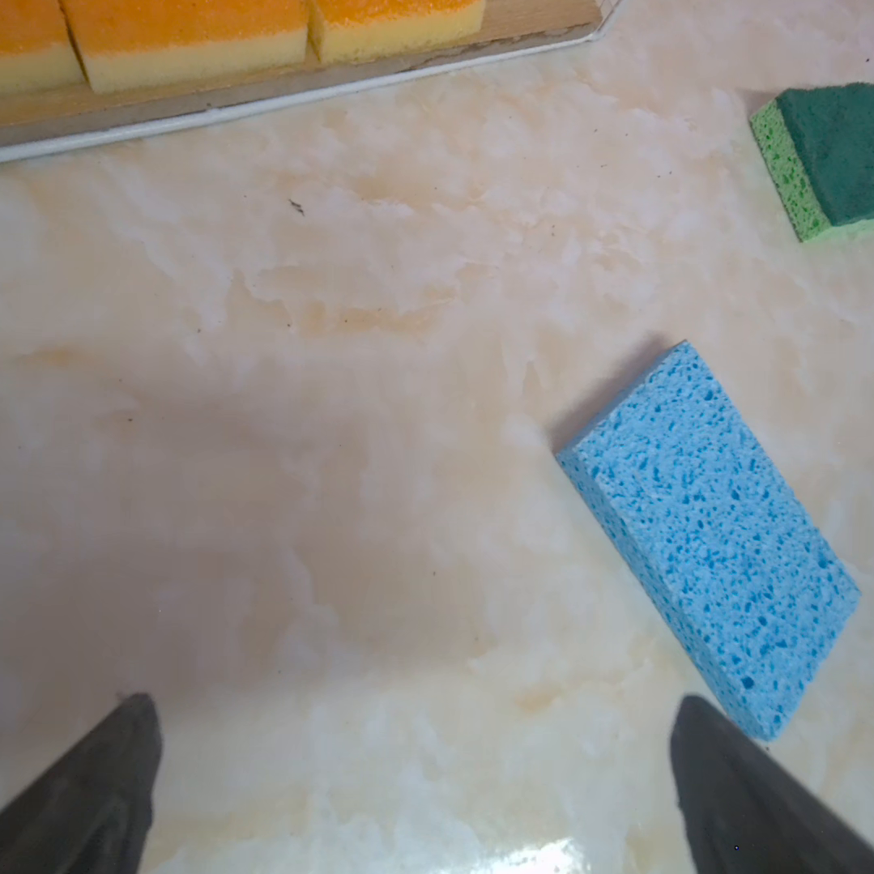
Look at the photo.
<question>A point one quarter of the way from the green sponge at 854,155 toward the blue sponge at 687,495 lies on which side of the green sponge at 854,155, right or left?</question>
<answer>left</answer>
<question>If the green sponge at 854,155 were dragged vertically to the bottom of the photo, would the bottom-left quarter contain it?</question>
<answer>no</answer>
<question>If the image is covered over from the top downward, is the green sponge at 854,155 hidden before the blue sponge at 687,495?</question>
<answer>yes</answer>
<question>Which side edge of the image, right or left, would the blue sponge at 687,495 reach first if pushed sideways along the shortest route out?</question>
<answer>right</answer>
